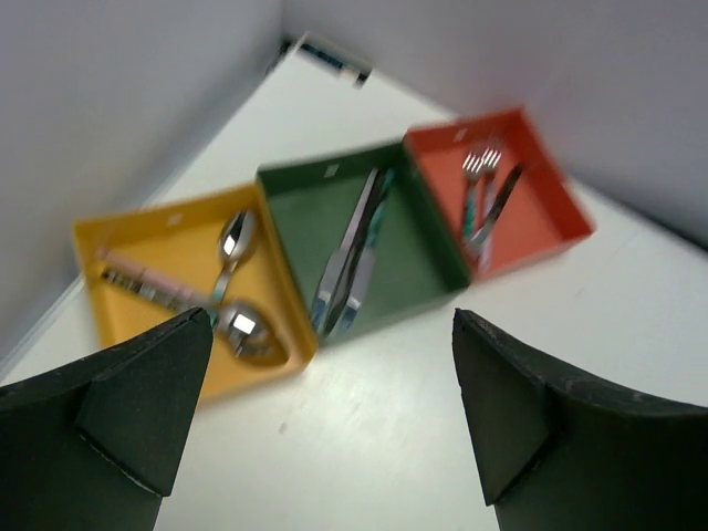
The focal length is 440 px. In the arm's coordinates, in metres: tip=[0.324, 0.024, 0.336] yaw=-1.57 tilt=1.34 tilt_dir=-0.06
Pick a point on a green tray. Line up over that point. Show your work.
Green tray: pixel (313, 196)
Spot straight below the gripper: (264, 423)
Gap right in the picture ≈ 0.036 m
Gap up in the picture ≈ 0.266 m
Picture right, in the arm's axes = (cos(yaw), sin(yaw)) = (cos(-1.57), sin(-1.57)) = (0.001, -1.000)
Picture up, in the arm's axes = (-sin(yaw), cos(yaw)) = (1.000, 0.001)
Move = gap right × picture right + gap up × picture up = 0.036 × (0.001, -1.000) + 0.266 × (1.000, 0.001) = (0.266, -0.036) m
New position = tip + move = (0.324, 0.024) + (0.266, -0.036) = (0.590, -0.012) m
Distance to move = √(0.266² + (-0.036)²) = 0.268 m
Lined up already (within 0.02 m)? 0.268 ≥ 0.02, so no
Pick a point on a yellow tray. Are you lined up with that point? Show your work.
Yellow tray: pixel (170, 238)
Spot straight below the gripper: (264, 423)
Gap right in the picture ≈ -0.120 m
Gap up in the picture ≈ 0.189 m
Picture right, in the arm's axes = (cos(yaw), sin(yaw)) = (cos(-1.57), sin(-1.57)) = (0.001, -1.000)
Picture up, in the arm's axes = (-sin(yaw), cos(yaw)) = (1.000, 0.001)
Move = gap right × picture right + gap up × picture up = -0.120 × (0.001, -1.000) + 0.189 × (1.000, 0.001) = (0.189, 0.120) m
New position = tip + move = (0.324, 0.024) + (0.189, 0.120) = (0.513, 0.144) m
Distance to move = √(0.189² + 0.120²) = 0.224 m
Lined up (within 0.02 m)? 0.224 ≥ 0.02, so no
